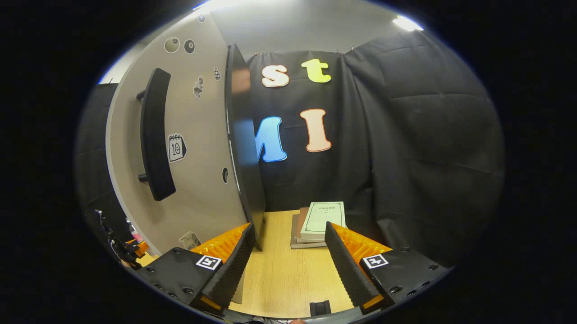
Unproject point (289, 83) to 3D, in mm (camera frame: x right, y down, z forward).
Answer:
(3, -619, 815)

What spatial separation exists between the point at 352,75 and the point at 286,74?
1.542 feet

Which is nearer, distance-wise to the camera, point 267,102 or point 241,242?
point 241,242

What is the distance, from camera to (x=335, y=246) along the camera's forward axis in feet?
0.340

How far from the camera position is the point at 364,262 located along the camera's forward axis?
0.200 feet

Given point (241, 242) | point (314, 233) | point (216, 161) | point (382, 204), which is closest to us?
point (241, 242)

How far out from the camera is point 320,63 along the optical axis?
2.633 ft

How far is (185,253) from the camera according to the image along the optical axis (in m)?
0.061

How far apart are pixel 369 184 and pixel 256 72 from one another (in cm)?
114.4

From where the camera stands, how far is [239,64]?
393 millimetres

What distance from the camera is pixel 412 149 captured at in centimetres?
54.7

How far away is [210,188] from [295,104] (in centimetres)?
77.8

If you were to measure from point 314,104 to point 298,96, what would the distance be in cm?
11.9

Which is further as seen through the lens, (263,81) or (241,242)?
(263,81)

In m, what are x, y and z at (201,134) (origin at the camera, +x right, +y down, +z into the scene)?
(-0.162, -0.065, 0.226)

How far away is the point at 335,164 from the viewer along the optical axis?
34.21 inches

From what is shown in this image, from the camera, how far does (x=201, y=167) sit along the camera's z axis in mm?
224

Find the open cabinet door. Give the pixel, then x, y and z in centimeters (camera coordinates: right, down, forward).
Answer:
[199,149], at (-16.0, -3.3, 21.8)
